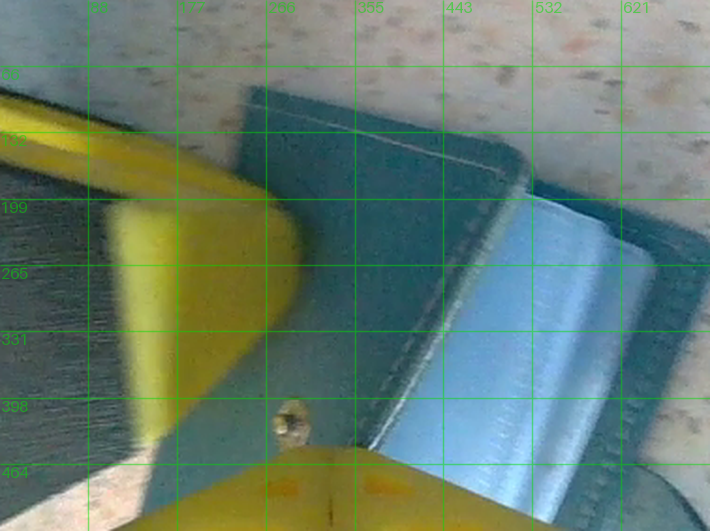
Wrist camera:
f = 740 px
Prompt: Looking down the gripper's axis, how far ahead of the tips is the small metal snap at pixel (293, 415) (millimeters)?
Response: 28 millimeters.

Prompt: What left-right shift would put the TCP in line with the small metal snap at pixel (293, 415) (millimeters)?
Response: 6 millimeters to the left.

